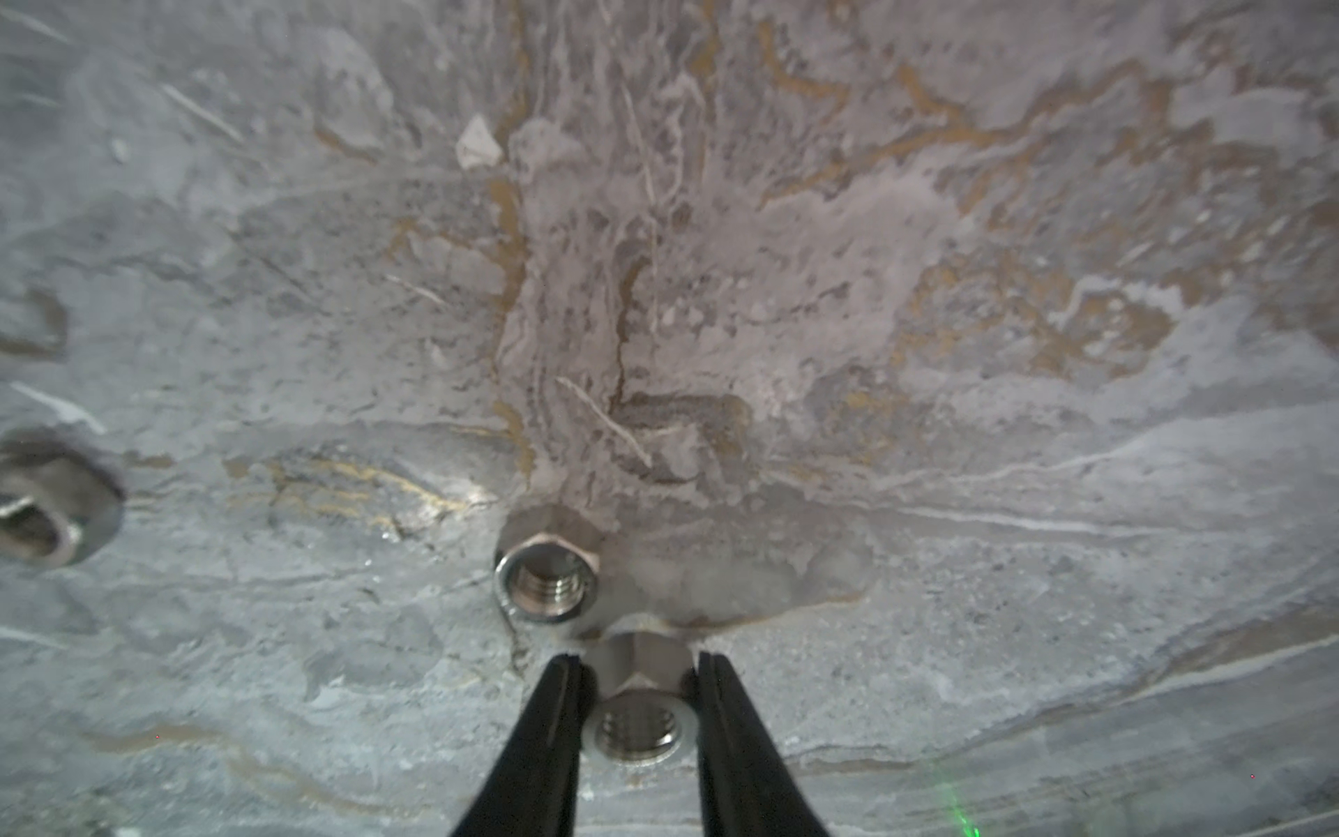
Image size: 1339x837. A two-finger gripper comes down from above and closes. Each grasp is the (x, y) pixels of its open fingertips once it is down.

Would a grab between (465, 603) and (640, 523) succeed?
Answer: Yes

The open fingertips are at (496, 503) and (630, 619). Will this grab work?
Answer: No

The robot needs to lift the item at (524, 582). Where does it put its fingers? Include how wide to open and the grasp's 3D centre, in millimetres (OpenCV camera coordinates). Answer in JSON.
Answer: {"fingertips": [[441, 568], [653, 566]], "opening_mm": 42, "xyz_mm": [-19, 29, 93]}

